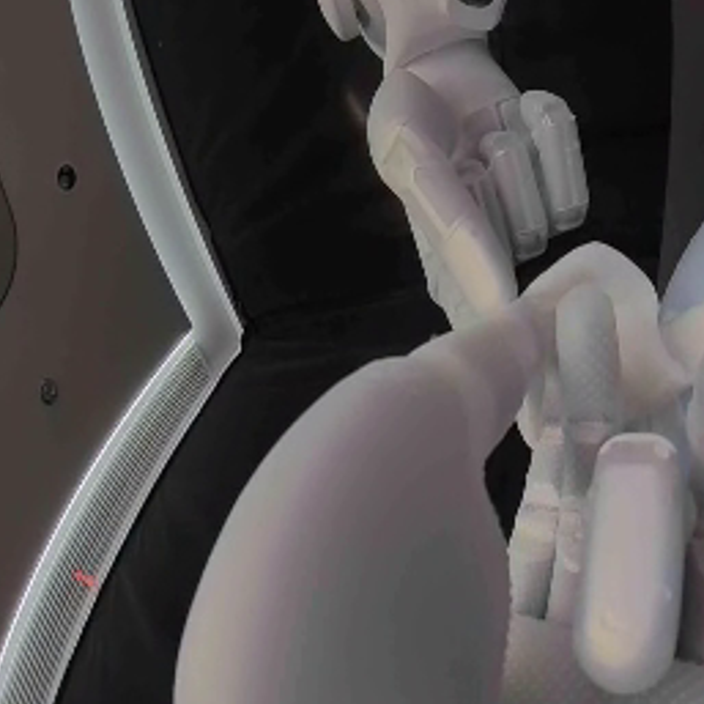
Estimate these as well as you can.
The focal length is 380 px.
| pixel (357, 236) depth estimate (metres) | 1.3 |
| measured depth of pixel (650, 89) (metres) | 0.6 |
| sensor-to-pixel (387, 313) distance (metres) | 1.3 |
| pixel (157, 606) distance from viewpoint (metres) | 0.9 |
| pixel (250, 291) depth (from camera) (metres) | 1.6 |
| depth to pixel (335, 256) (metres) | 1.3 |
